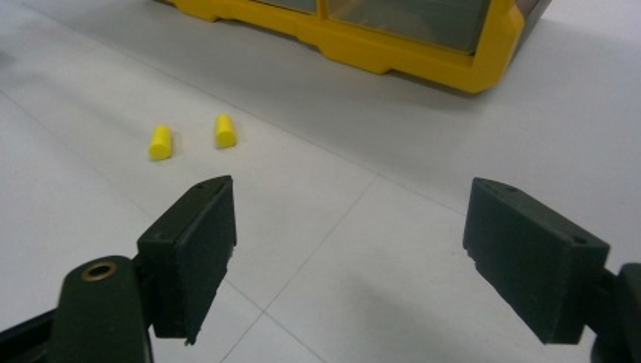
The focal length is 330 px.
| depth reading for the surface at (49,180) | 7.9 in |
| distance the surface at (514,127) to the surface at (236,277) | 7.1 in |
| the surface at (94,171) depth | 8.0 in |
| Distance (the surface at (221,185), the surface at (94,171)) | 6.2 in |
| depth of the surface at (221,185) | 3.6 in |
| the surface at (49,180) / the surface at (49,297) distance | 3.3 in |
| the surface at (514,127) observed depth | 7.8 in |
